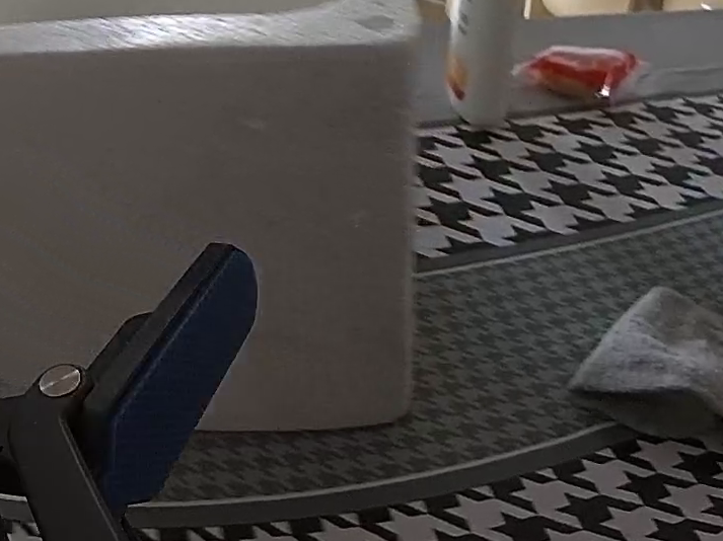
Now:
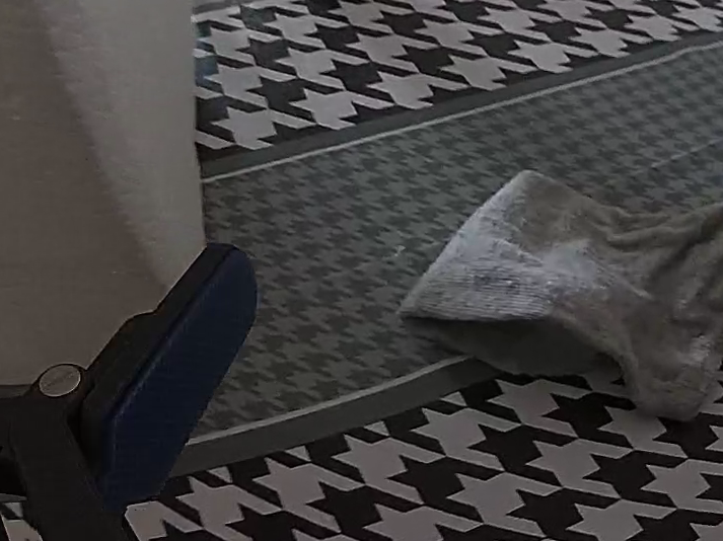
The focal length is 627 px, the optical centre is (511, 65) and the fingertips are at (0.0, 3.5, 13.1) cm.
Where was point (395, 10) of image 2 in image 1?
[539, 149]
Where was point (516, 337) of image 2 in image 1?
[656, 407]
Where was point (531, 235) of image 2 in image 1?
[666, 334]
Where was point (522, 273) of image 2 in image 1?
[667, 359]
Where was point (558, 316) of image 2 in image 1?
[694, 388]
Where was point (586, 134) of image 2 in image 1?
[700, 260]
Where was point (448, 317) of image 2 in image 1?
[609, 390]
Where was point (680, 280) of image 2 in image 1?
out of view
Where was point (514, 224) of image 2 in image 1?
[654, 325]
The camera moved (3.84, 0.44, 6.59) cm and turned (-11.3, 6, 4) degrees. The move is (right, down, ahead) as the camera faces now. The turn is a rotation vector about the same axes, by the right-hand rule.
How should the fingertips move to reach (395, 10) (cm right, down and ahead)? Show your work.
Same point in image 1: (539, 149)
Lens distortion: small
Corrected for the turn = (539, 149) rotated by (11.3, -6, -4) degrees = (475, 25)
Parallax in x = 475 - 395 = 80 px
Pixels from centre = 475 - 511 = -36 px
Depth = (focal length * move right - pixels from centre * move ahead) / parallax = (627 * 3.84 - (-36) * 6.59) / 80 = (2407.68 - (-237.24)) / 80 = 2644.92 / 80 = 33.1 cm
Right of the camera = (x - centre x) * depth / focal length = (395 - 511) * 33.1 / 627 = -6.1 cm
Down from the camera = (y - centre y) * depth / focal length = (10 - 65) * 33.1 / 627 = -2.9 cm
From the fingertips = (right, down, depth) - fingertips = (-6.1, -2.9, 33.1) - (0.0, 3.5, 13.1) = (-6.1, -6.4, 20.0) cm
Would the fingertips close on that exact spot? no
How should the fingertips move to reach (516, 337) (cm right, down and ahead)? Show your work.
Same point in image 1: (656, 407)
Lens distortion: too large to triangulate
Depth: about 17.5 cm
Right of the camera: about 0.1 cm
Down from the camera: about 8.1 cm
From the fingertips = (right, down, depth) - fingertips = (0.1, 8.1, 17.5) - (0.0, 3.5, 13.1) = (0.1, 4.6, 4.4) cm
Would the fingertips close on that exact spot? no
